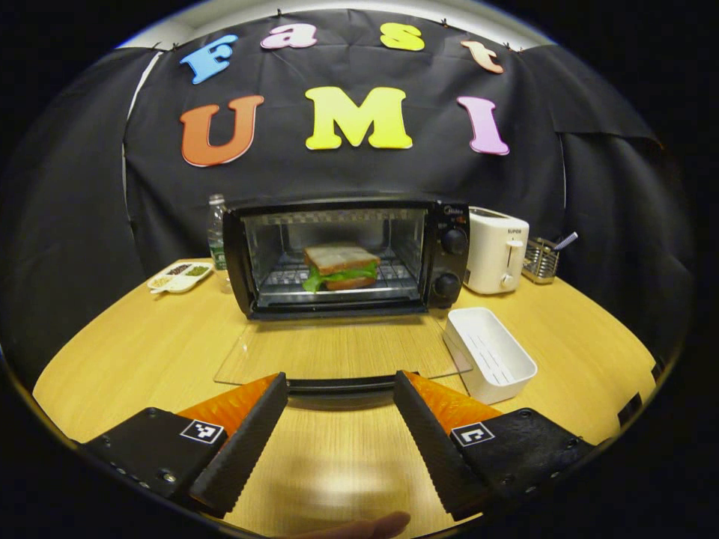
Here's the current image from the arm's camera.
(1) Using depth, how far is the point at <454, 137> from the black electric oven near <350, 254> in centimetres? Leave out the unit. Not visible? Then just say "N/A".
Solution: 64.0
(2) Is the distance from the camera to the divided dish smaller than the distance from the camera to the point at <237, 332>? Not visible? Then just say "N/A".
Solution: No.
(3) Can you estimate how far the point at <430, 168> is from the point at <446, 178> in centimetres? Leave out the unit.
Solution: 6.5
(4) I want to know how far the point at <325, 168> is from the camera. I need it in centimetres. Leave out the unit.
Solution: 66.2
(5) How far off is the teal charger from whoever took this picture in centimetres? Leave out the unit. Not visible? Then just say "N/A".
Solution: N/A
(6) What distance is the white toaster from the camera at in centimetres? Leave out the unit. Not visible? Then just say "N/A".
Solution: 35.5
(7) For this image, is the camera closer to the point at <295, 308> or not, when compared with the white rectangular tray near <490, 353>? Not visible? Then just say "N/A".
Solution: No.
